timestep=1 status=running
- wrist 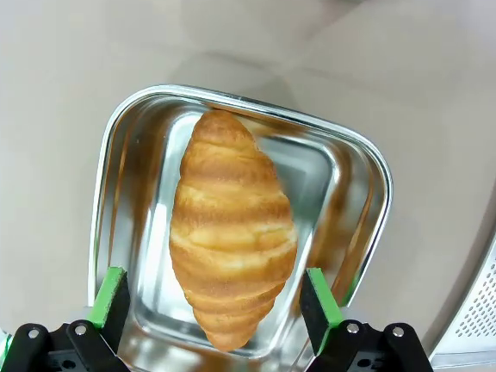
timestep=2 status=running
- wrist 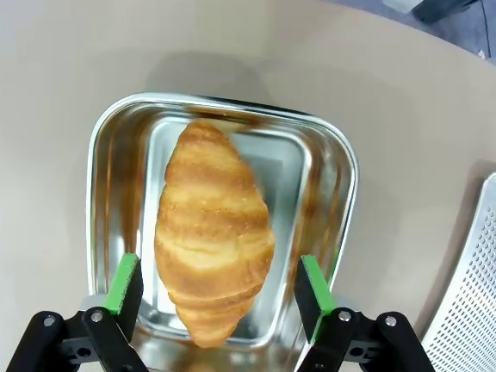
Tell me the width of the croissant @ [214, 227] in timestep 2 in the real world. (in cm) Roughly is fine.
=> 6
